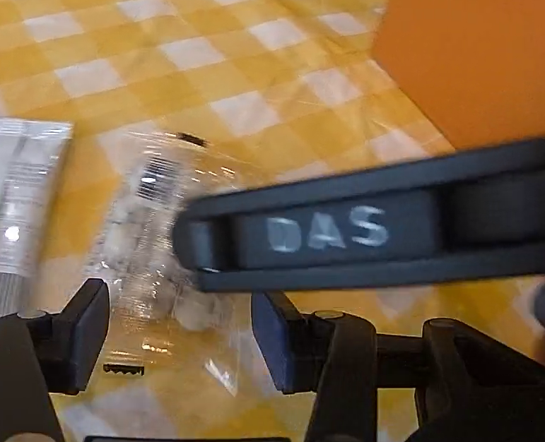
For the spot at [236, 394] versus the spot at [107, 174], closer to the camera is the spot at [236, 394].
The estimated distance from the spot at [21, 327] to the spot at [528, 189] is 9.1 centimetres.
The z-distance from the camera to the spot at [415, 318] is 21.4 centimetres.
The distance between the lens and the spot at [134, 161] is 20.9 centimetres.
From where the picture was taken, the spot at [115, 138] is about 23.2 centimetres away.
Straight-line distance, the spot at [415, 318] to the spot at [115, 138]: 15.4 centimetres.
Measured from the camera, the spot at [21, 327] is 9.4 centimetres away.
